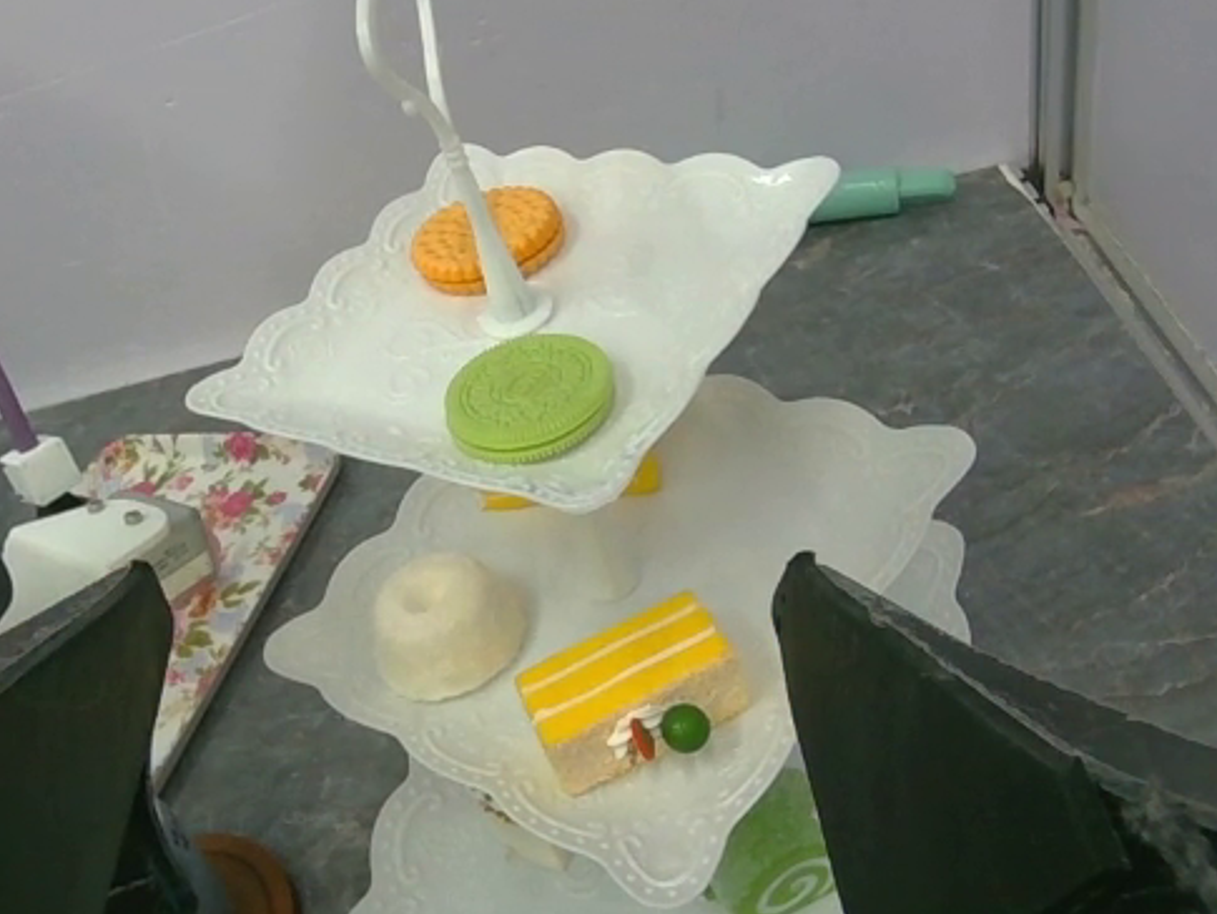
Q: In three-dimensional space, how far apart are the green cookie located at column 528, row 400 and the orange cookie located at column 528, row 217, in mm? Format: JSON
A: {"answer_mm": 84}
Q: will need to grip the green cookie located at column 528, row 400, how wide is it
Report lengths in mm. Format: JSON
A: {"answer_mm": 44}
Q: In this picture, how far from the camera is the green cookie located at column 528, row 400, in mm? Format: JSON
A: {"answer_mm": 277}
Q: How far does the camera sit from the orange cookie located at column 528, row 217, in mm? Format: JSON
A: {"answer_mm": 336}
